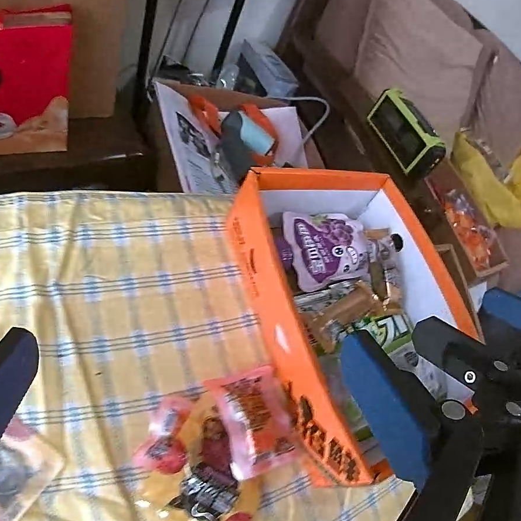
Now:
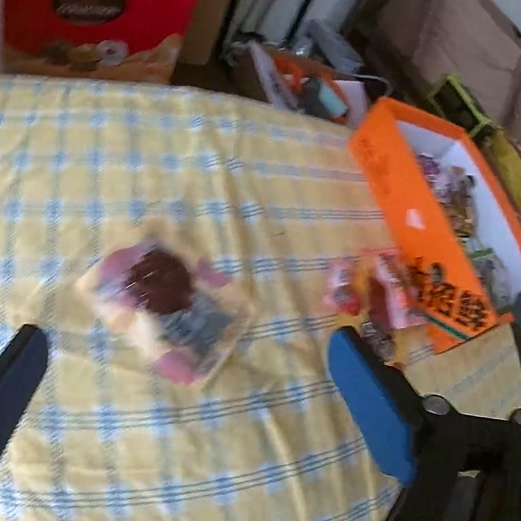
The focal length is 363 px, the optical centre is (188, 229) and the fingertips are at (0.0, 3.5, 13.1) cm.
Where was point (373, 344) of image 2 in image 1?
[203, 499]
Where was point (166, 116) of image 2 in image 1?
out of view
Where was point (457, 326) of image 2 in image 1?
[330, 469]
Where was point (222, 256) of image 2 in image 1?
[28, 407]
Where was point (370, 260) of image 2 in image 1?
[212, 397]
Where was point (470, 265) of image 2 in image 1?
[333, 407]
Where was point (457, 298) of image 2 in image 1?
[327, 441]
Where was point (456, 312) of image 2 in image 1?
[327, 455]
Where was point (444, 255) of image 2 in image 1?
[308, 389]
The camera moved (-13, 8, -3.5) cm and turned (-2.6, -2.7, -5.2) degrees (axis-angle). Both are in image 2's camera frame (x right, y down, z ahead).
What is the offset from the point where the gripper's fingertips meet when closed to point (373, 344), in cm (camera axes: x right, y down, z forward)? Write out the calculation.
Match in image 1: (203, 499)
Lens distortion: too large to triangulate
Estimated depth ≈ 22.1 cm
Right of the camera ≈ 13.0 cm
Down from the camera ≈ 8.1 cm
Offset = (right, down, depth) - fingertips = (13.0, 8.1, 22.1) - (0.0, 3.5, 13.1) = (13.0, 4.6, 9.0) cm
Between the fingers? no
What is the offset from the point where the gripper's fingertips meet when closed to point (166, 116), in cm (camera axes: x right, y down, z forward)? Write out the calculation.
Match in image 1: out of view, so can't triangulate
Estimated depth ≈ 31.0 cm
Right of the camera ≈ -1.9 cm
Down from the camera ≈ -9.9 cm
Offset = (right, down, depth) - fingertips = (-1.9, -9.9, 31.0) - (0.0, 3.5, 13.1) = (-1.9, -13.4, 17.9) cm
Between the fingers? no
